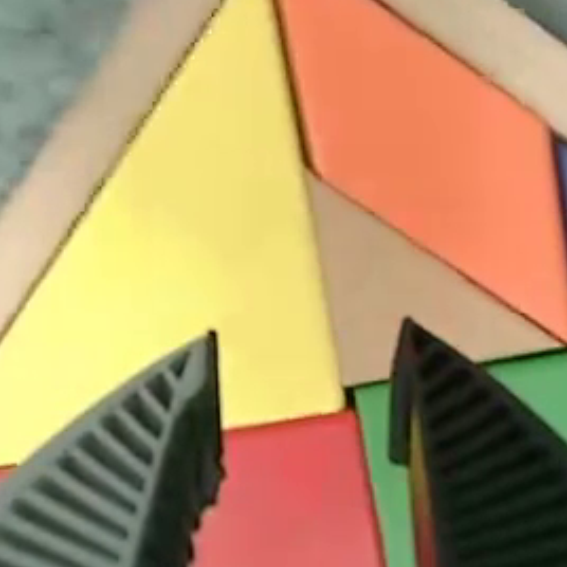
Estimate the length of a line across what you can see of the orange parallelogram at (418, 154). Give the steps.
Physical size ≈ 2.4 cm
Endpoints: (377, 214), (475, 73)
Size in pixels = √((475 − 377)² + (214 − 73)²) = 172 px
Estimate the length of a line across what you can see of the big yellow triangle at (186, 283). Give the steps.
Physical size ≈ 4.6 cm
Endpoints: (83, 215), (343, 386)
Size in pixels = √((343 − 83)² + (386 − 215)²) = 311 px
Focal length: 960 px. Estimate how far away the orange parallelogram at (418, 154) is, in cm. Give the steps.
Distance from the camera = focal length × physical size ÷ size in pixels = 960 × 2.4 ÷ 172 = 13.4 cm
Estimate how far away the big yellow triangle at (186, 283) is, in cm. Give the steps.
Distance from the camera = focal length × physical size ÷ size in pixels = 960 × 4.6 ÷ 311 = 14.2 cm
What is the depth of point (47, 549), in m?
0.090
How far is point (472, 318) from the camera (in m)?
0.144
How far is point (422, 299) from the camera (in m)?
0.143
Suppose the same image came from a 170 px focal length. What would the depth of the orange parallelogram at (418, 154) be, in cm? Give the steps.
Distance from the camera = focal length × physical size ÷ size in pixels = 170 × 2.4 ÷ 172 = 2.4 cm
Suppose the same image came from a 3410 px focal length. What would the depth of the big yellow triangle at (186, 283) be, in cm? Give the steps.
Distance from the camera = focal length × physical size ÷ size in pixels = 3410 × 4.6 ÷ 311 = 50.4 cm
